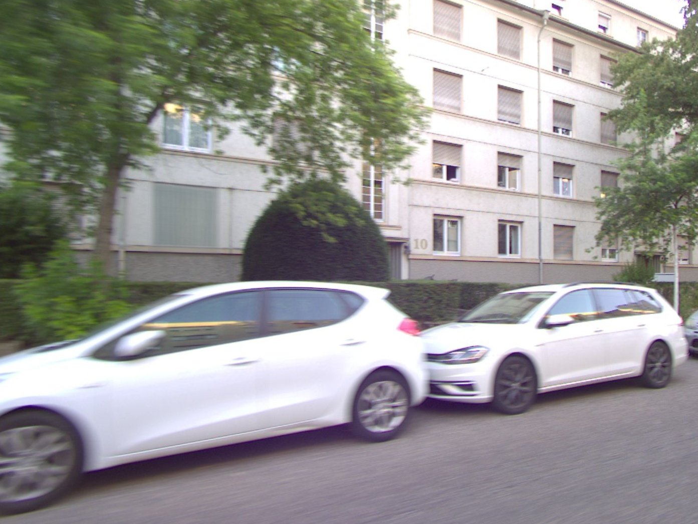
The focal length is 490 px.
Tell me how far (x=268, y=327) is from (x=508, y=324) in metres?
2.84

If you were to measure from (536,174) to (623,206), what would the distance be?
331 inches

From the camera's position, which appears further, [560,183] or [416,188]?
[560,183]

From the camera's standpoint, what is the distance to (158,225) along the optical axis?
1659 centimetres

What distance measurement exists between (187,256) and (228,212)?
6.32ft

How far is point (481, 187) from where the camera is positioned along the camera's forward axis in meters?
21.7

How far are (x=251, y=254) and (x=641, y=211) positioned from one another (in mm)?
11702

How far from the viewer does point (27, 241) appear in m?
10.7

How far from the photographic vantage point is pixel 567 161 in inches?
949

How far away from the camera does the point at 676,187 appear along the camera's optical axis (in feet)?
47.1

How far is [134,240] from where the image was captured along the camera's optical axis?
16057mm

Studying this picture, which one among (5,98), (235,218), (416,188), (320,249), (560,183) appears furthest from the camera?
(560,183)

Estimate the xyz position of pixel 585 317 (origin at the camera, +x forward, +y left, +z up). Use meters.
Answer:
(5.98, -2.99, -0.68)

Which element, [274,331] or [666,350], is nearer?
[274,331]

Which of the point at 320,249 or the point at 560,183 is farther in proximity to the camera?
the point at 560,183

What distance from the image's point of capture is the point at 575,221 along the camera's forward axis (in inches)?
952

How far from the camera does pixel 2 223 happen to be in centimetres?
1010

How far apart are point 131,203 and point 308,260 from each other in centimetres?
729

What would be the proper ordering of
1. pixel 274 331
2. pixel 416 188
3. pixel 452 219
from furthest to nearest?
pixel 452 219 > pixel 416 188 > pixel 274 331

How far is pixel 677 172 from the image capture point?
1353cm

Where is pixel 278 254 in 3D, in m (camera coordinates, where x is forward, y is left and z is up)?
(11.99, 1.65, 0.16)

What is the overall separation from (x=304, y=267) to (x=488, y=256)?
1235 centimetres

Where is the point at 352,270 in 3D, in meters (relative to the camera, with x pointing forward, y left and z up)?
(12.03, -0.09, -0.20)
